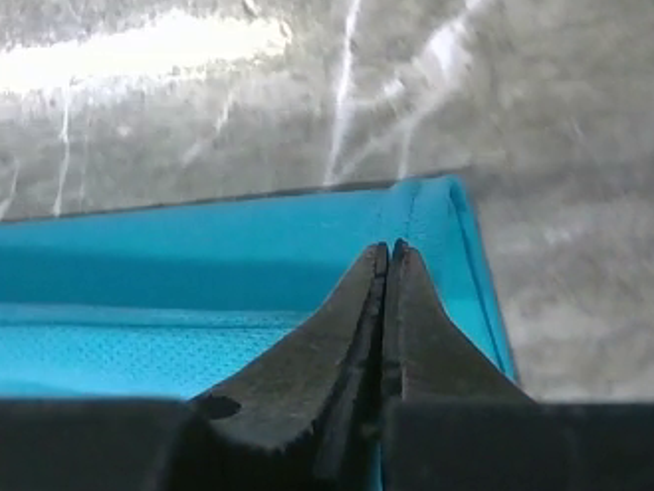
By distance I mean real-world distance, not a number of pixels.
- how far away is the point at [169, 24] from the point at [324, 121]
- 5.1 cm
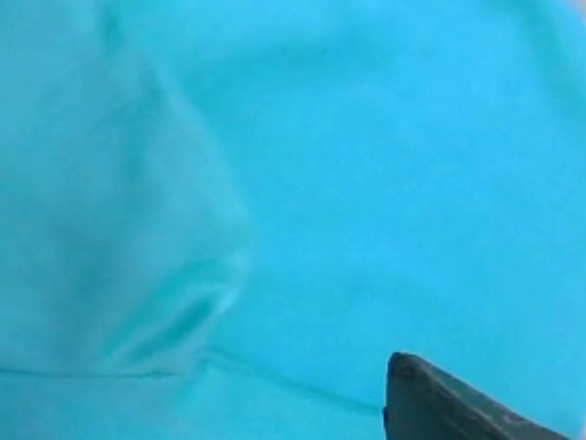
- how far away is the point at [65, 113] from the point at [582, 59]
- 34.0 cm
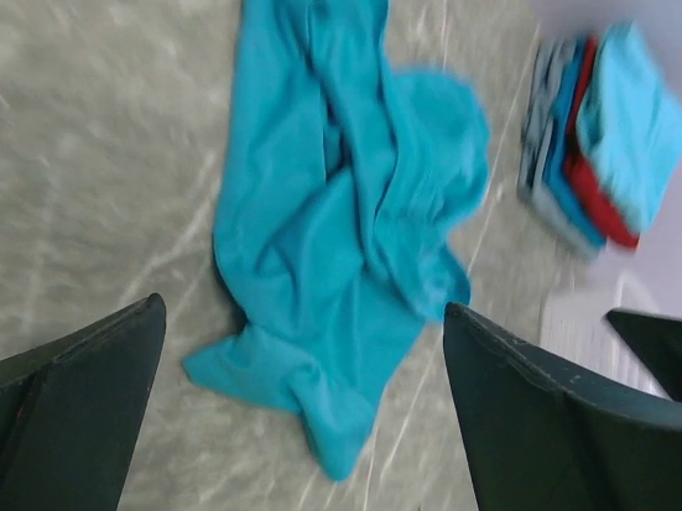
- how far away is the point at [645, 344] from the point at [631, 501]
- 33.1 cm
